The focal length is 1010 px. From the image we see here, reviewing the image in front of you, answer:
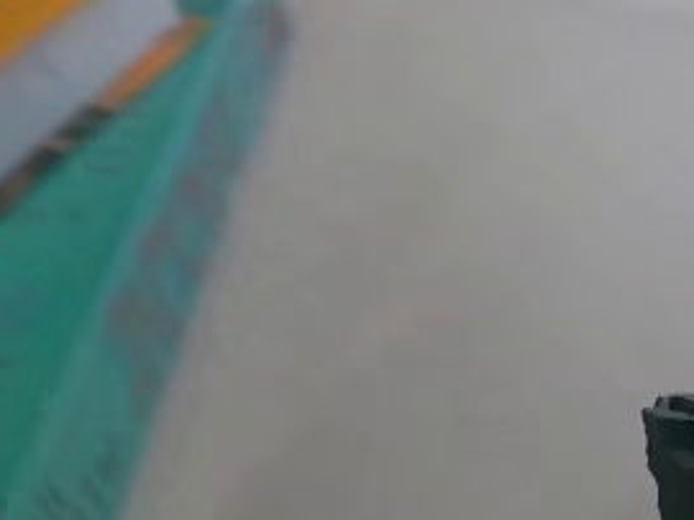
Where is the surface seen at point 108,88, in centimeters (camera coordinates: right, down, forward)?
(-5.5, -4.0, 23.1)

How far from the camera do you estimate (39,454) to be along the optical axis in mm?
152

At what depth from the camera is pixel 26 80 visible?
0.675ft

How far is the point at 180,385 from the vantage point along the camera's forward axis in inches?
7.63

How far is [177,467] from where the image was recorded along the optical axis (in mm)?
177

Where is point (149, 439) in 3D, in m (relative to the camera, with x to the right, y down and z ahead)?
(-0.037, 0.033, 0.183)

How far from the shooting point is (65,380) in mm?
164

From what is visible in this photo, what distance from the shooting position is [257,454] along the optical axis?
17.6 centimetres

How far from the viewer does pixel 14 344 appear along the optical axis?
0.569ft

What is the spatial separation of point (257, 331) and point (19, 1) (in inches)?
3.44

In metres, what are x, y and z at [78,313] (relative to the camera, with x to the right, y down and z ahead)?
(-0.048, 0.010, 0.176)

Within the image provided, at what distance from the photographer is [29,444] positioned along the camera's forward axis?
0.500 ft

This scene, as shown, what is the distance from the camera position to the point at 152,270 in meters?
0.20

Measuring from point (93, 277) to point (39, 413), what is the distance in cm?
3.3
